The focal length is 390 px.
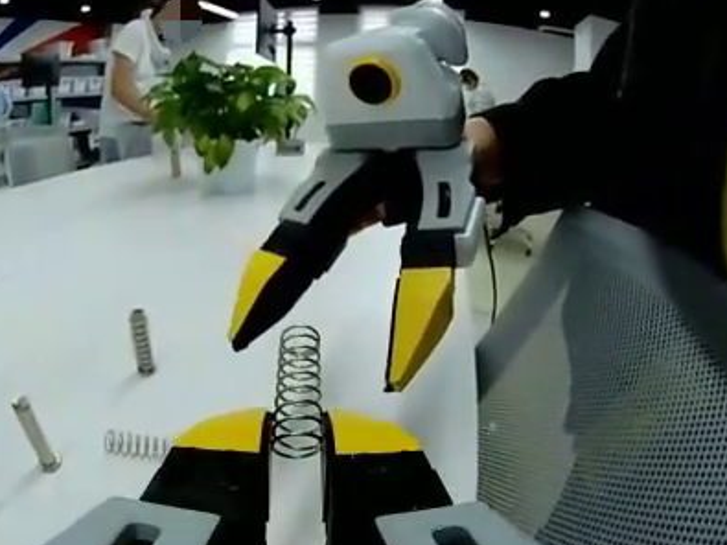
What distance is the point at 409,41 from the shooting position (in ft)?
0.548

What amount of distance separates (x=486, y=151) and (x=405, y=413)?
7.84 inches

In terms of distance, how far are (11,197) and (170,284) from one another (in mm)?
760

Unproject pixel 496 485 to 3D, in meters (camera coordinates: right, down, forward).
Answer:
(0.098, 0.150, 0.236)

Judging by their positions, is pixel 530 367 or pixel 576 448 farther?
pixel 530 367

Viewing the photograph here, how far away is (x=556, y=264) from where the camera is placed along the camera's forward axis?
0.319 meters

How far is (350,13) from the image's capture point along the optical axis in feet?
15.848

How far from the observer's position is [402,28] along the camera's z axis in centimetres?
17.4

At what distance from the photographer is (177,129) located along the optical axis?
0.781 metres

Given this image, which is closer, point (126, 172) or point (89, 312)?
point (89, 312)

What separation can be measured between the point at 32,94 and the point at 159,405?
17.630 feet

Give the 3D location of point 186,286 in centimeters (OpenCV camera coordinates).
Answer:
(-20.7, 1.9, 42.8)

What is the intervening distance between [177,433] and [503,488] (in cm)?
22.7

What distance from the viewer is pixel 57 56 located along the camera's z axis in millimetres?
2638

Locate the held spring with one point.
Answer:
(299,371)

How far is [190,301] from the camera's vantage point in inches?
15.73

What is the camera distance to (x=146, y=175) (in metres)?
1.005
